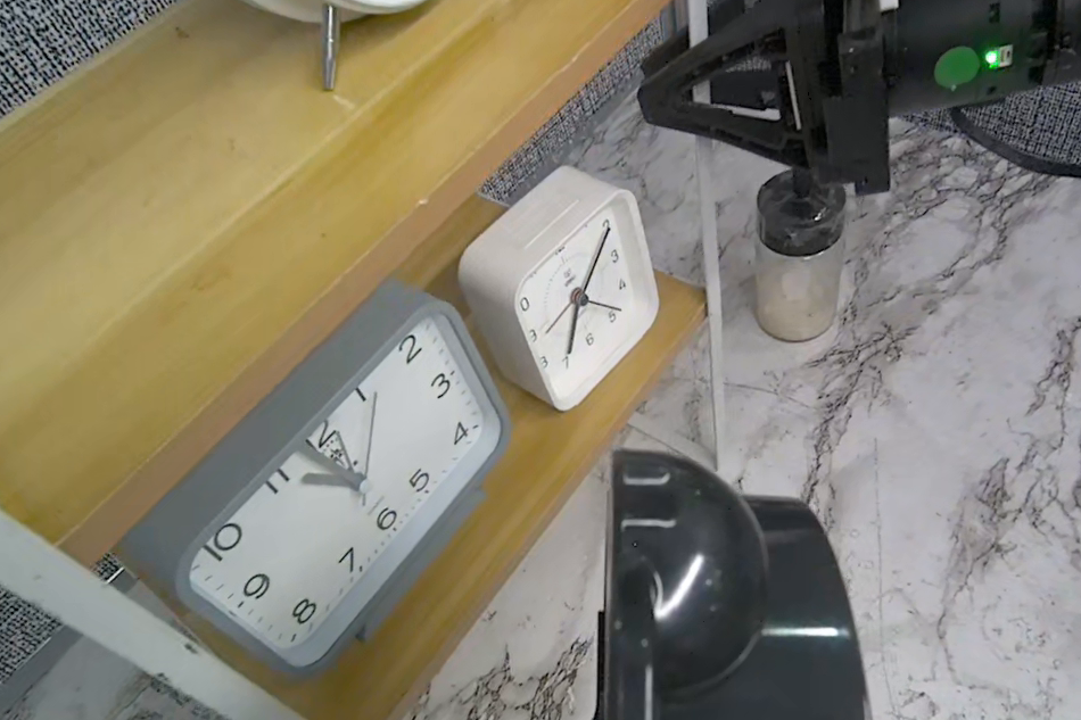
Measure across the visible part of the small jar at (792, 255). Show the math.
Physical size: about 6.2 cm
Edge pixels: (756, 254), (842, 257)
Size in pixels = sqrt((842 - 756)^2 + (257 - 254)^2) = 86 px
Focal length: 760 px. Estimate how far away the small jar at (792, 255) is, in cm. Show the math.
Depth = focal length * physical size / size in pixels = 760 * 6.2 / 86 = 54.8 cm
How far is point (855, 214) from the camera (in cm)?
66.9
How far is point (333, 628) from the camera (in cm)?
32.9
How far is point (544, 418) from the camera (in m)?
0.392
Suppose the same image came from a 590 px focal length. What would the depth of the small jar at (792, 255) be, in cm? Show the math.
Depth = focal length * physical size / size in pixels = 590 * 6.2 / 86 = 42.5 cm
